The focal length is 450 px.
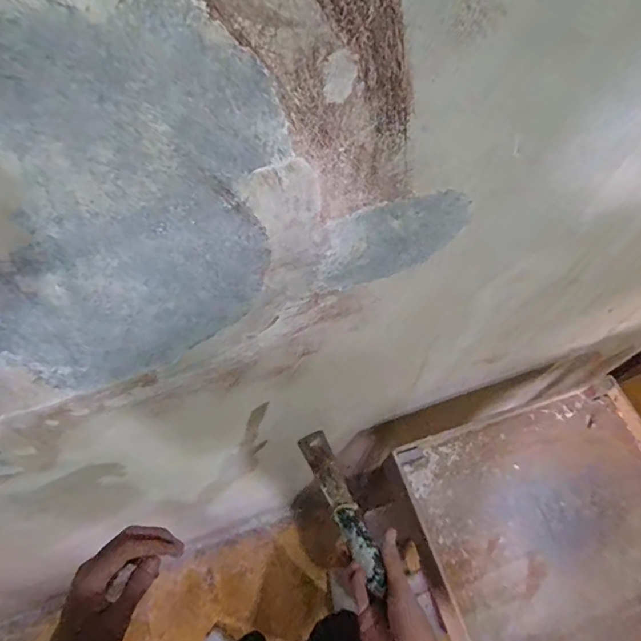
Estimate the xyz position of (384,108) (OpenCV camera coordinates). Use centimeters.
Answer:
(4.0, -13.0, 27.8)

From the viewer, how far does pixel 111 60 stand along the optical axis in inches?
7.93

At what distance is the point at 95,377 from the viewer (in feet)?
1.381

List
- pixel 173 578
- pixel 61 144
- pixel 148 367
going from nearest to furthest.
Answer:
1. pixel 61 144
2. pixel 148 367
3. pixel 173 578

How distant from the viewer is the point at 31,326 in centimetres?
33.0

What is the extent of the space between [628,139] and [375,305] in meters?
0.276

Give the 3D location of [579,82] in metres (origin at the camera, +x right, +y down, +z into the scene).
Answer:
(0.184, -0.169, 0.322)

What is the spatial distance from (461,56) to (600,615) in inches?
36.53

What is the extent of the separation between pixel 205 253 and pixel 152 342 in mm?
122

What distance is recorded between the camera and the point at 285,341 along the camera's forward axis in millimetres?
497

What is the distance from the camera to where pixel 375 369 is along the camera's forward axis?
668mm

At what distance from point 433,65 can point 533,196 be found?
21.1 cm

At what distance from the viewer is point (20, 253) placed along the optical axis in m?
0.272

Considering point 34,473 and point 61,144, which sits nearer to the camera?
point 61,144

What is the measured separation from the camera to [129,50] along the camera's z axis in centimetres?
20.1

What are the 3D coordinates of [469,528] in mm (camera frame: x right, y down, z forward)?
(277, 386, 839)

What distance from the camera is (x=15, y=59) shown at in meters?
0.188

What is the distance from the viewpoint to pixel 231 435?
0.699m

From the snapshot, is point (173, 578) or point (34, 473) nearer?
point (34, 473)

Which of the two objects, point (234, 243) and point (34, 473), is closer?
point (234, 243)

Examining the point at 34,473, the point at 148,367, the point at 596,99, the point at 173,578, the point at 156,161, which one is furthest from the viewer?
the point at 173,578

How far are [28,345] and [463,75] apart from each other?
0.360 m

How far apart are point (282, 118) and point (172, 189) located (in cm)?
7.8
